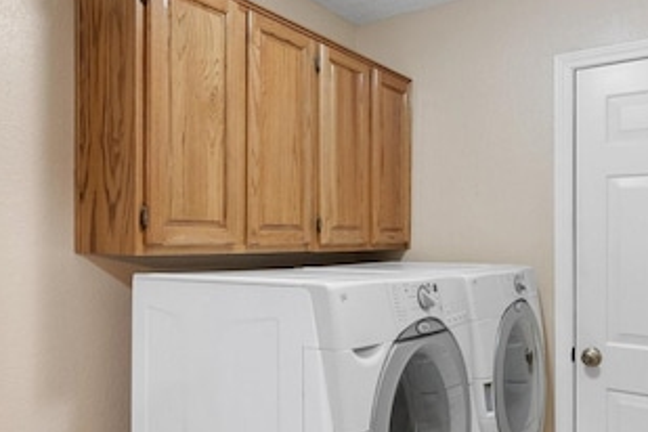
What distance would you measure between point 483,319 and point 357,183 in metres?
0.82

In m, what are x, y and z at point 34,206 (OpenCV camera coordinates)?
(-0.81, -0.02, 1.68)

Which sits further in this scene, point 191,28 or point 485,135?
point 485,135

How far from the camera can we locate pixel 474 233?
2722 millimetres

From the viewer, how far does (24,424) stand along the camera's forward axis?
5.35 ft

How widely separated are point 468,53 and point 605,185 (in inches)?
32.3

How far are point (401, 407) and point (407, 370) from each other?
102 millimetres

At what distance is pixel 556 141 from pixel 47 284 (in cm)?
196

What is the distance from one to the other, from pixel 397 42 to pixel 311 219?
118 centimetres

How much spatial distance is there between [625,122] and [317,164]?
1.19m

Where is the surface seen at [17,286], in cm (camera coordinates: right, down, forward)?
(-84, 19, 163)

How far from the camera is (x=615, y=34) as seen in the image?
245cm

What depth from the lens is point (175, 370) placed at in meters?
1.67

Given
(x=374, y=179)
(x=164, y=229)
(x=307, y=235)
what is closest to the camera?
(x=164, y=229)

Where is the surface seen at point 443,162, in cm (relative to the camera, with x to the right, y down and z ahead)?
(53, -24, 282)

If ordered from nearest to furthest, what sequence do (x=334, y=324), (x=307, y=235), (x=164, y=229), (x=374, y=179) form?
(x=334, y=324)
(x=164, y=229)
(x=307, y=235)
(x=374, y=179)

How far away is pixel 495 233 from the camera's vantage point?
267cm

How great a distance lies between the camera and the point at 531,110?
2.60m

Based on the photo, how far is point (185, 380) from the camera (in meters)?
1.64

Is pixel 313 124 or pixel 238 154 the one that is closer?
pixel 238 154

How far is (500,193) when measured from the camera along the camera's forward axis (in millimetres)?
2667

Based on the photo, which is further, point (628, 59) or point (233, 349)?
point (628, 59)

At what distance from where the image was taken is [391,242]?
9.04 ft
